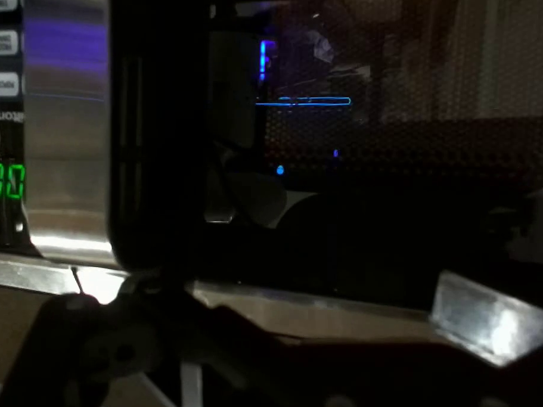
What distance is the handle located at (68, 153) from the camera at?
12.5 centimeters
Which one is farther, camera-wise: the spot at (142, 122) or the spot at (87, 346)?
the spot at (142, 122)
Are the camera and the spot at (340, 86) more than 34 centimeters apart?
no
Is the spot at (364, 311) nearer than 30 centimeters to the camera or not?
yes
Please compute the straight-line distance between the spot at (363, 333) and the handle located at (68, 153).
11.3 centimeters
How much distance separates the camera from the spot at (40, 154)?
12.6 centimeters
camera to the spot at (260, 41) distance pls
17.0 centimeters
Tell me the distance between the camera and the spot at (363, 333).
15.3 centimeters
